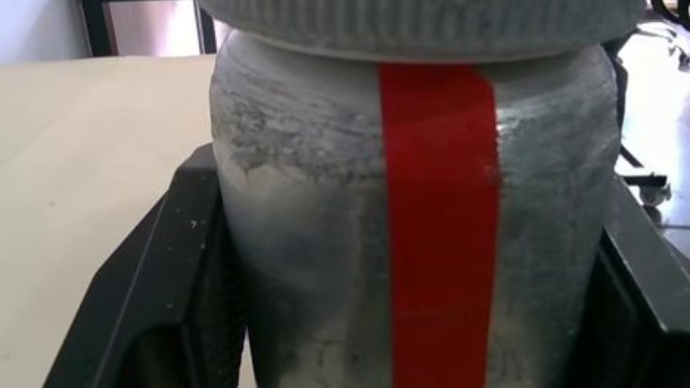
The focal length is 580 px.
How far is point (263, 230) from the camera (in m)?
0.062
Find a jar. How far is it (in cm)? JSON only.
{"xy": [415, 90], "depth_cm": 5.6}
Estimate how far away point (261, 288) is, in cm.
6.7
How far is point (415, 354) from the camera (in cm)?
6.1
